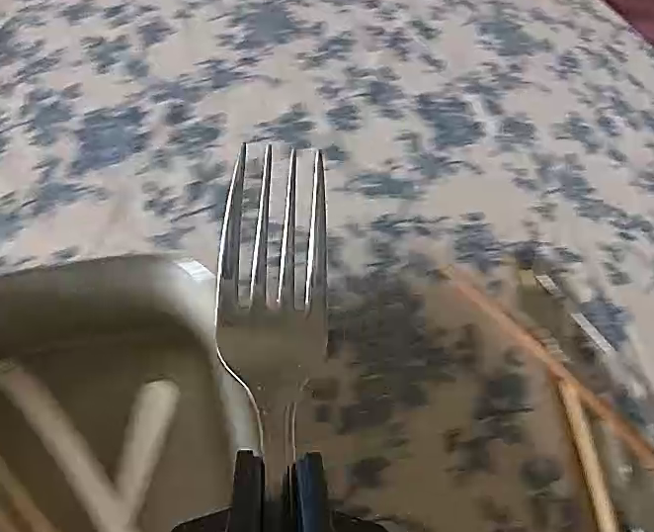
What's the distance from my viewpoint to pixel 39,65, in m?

0.403 m

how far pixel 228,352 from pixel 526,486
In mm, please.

173 mm

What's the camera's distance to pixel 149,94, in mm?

389 mm

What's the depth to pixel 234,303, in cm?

14.9 cm

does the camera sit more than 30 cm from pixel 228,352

no

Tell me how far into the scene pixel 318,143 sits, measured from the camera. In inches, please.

14.8 in

